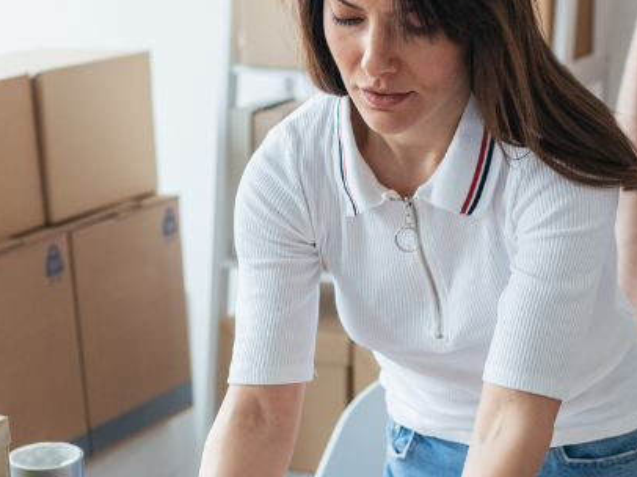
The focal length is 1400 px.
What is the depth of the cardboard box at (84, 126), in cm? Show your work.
Edges: (61, 50), (61, 222)
Actual size: about 28.8 cm
Size in the image = 222 - 50 = 172 px
Depth = focal length * actual size / size in the image = 1400 * 28.8 / 172 = 234.4 cm
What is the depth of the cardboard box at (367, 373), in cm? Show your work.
Edges: (352, 342), (353, 399)
Actual size: about 10.0 cm
Size in the image = sqrt((353 - 352)^2 + (399 - 342)^2) = 57 px
Depth = focal length * actual size / size in the image = 1400 * 10.0 / 57 = 245.6 cm
